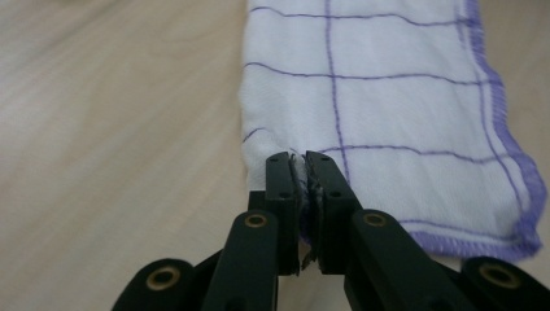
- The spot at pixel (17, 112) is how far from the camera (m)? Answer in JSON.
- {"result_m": 0.139}
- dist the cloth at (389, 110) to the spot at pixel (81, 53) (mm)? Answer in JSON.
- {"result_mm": 174}
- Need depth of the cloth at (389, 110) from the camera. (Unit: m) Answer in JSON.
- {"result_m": 0.147}
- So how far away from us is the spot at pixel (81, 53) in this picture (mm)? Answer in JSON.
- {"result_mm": 159}
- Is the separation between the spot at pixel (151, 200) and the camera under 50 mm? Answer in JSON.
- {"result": false}
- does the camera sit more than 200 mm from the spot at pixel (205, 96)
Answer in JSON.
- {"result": false}
